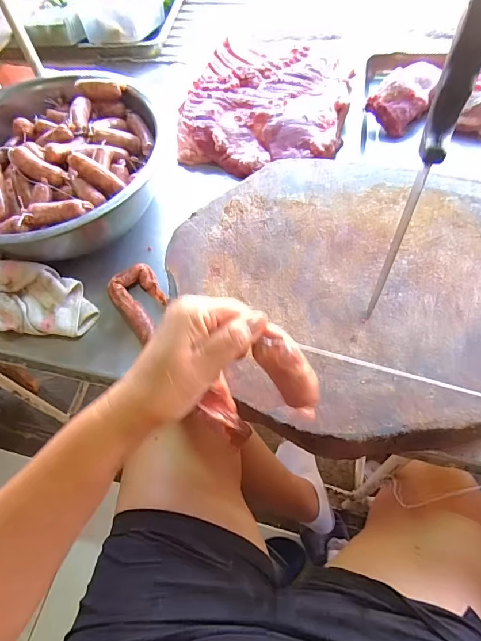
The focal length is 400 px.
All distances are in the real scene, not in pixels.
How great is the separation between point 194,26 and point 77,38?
0.935ft

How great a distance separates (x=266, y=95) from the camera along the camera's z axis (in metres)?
0.729

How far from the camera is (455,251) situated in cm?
47.6

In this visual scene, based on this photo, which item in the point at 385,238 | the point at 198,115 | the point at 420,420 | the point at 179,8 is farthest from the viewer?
the point at 179,8

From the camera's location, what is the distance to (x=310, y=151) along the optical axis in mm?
677

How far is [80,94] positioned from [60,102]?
7.9 cm

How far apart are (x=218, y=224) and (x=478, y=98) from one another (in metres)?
0.523

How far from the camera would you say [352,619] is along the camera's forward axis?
395 millimetres

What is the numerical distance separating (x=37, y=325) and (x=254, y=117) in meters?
0.509

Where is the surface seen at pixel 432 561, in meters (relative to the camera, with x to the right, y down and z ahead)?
(0.219, 0.275, 0.458)

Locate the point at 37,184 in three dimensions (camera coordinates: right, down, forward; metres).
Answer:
(-0.280, -0.188, 0.553)

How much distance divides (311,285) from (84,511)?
12.53 inches

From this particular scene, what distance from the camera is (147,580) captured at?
421mm

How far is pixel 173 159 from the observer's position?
0.751 m

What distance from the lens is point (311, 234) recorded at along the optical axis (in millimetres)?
506

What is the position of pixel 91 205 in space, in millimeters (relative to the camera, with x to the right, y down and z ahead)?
(-198, -153, 530)

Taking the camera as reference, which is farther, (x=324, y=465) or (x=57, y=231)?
(x=324, y=465)

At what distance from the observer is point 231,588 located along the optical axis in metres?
0.419

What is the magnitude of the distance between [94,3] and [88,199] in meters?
0.626

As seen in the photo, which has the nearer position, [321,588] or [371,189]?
[321,588]

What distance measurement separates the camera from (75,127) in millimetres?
628

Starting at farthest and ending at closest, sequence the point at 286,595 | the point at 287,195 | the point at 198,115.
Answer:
the point at 198,115 > the point at 287,195 > the point at 286,595
